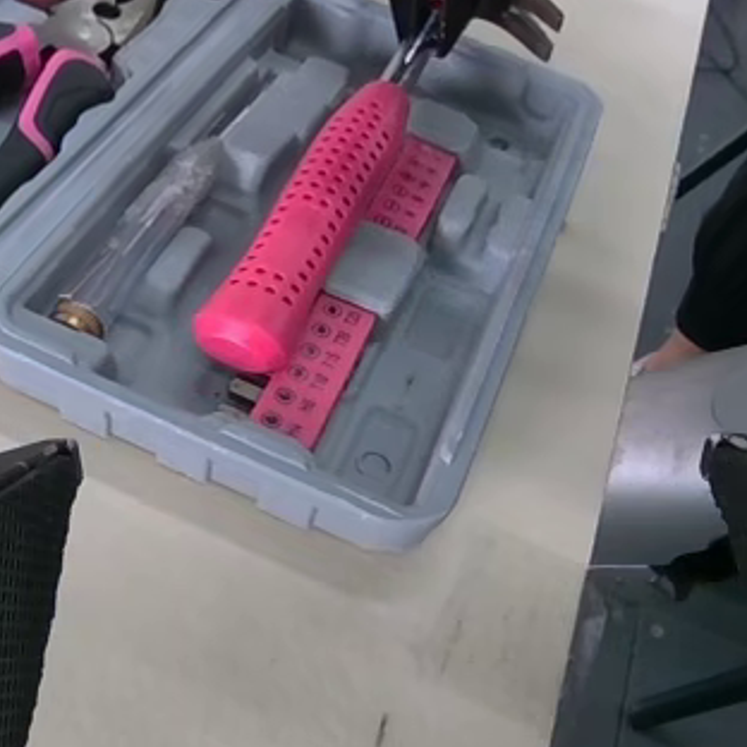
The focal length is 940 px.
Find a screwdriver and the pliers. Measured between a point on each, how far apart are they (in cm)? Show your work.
Screwdriver: pixel (247, 329), depth ≈ 21.1 cm
Pliers: pixel (56, 56), depth ≈ 27.7 cm
Difference across the image ≈ 10.6 cm
Depth difference = 27.7 − 21.1 = 6.6 cm
Distance = √(difference across the image² + depth difference²) = √(10.6² + 6.6²) = 12.5 cm
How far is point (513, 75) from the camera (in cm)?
31.8
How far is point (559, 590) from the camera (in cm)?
21.6
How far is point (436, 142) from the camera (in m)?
0.29
